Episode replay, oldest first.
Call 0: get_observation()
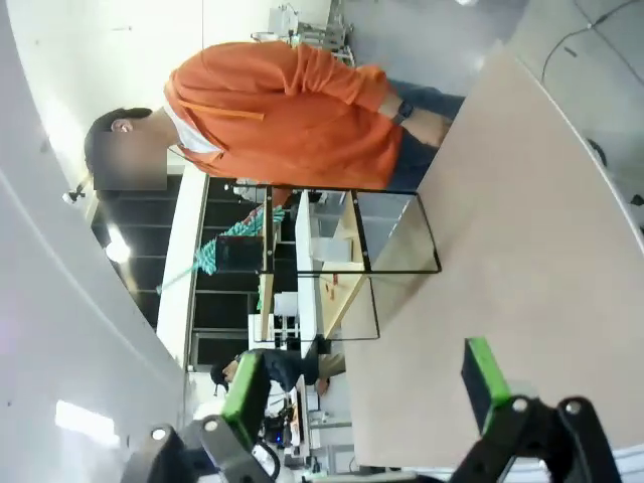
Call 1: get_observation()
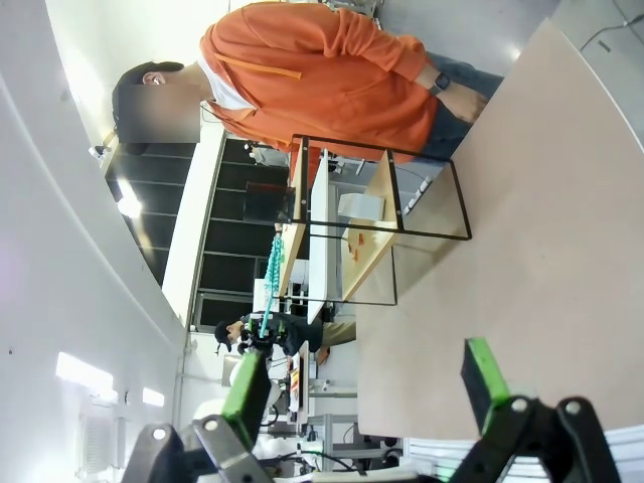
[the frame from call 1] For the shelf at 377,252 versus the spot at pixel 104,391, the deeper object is the spot at pixel 104,391.
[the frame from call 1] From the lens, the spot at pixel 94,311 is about 247 cm away.
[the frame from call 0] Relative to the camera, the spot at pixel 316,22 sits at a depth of 418 cm.
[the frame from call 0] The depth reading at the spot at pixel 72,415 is 195 cm.
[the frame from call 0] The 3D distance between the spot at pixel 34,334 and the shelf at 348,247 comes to 208 cm.
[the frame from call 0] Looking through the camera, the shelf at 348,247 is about 74 cm away.
